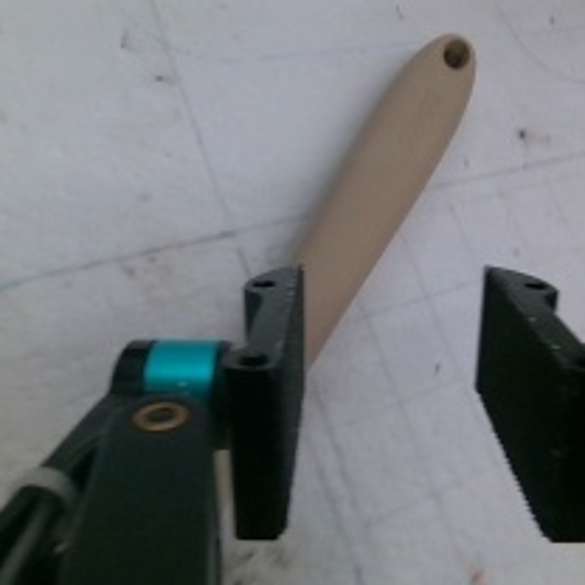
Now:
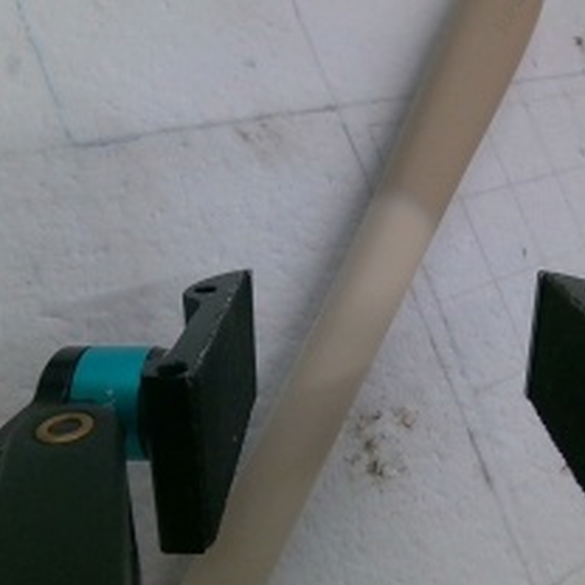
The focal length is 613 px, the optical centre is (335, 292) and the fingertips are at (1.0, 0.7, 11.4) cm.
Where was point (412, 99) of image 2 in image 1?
[317, 212]
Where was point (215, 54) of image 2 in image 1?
[107, 192]
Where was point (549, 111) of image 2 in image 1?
[480, 212]
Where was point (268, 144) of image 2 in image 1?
[155, 278]
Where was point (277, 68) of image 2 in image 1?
[171, 200]
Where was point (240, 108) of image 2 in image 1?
[129, 244]
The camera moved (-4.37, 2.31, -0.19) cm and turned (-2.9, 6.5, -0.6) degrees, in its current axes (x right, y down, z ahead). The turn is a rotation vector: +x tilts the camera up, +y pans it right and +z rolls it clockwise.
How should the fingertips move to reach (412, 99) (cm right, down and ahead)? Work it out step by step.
In image 1: (317, 212)
Lens distortion: small
Corrected for the turn = (317, 212) rotated by (2.9, -6.5, 0.6) degrees = (247, 179)
Disparity in x = 247 - 412 = -165 px
Pixels from centre = 247 - 335 = -88 px
Depth = (focal length * move right - pixels from centre * move ahead) / disparity = (613 * (-4.37) - (-88) * (-0.19)) / (-165) = (-2678.81 - 16.72) / (-165) = -2695.53 / (-165) = 16.3 cm
Right of the camera = (x - centre x) * depth / focal length = (412 - 335) * 16.3 / 613 = 2.0 cm
Down from the camera = (y - centre y) * depth / focal length = (99 - 292) * 16.3 / 613 = -5.1 cm
Offset = (right, down, depth) - fingertips = (2.0, -5.1, 16.3) - (1.0, 0.7, 11.4) = (1.0, -5.8, 4.9) cm
Between the fingers? no
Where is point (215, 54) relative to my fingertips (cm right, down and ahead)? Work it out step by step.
In image 1: (107, 192)
Lens distortion: small
Corrected for the turn = (107, 192) rotated by (2.9, -6.5, 0.6) degrees = (22, 151)
Disparity in x = 22 - 215 = -193 px
Pixels from centre = 22 - 335 = -313 px
Depth = (focal length * move right - pixels from centre * move ahead) / disparity = (613 * (-4.37) - (-313) * (-0.19)) / (-193) = (-2678.81 - 59.47) / (-193) = -2738.28 / (-193) = 14.2 cm
Right of the camera = (x - centre x) * depth / focal length = (215 - 335) * 14.2 / 613 = -2.8 cm
Down from the camera = (y - centre y) * depth / focal length = (54 - 292) * 14.2 / 613 = -5.5 cm
Offset = (right, down, depth) - fingertips = (-2.8, -5.5, 14.2) - (1.0, 0.7, 11.4) = (-3.8, -6.2, 2.8) cm
Between the fingers? no
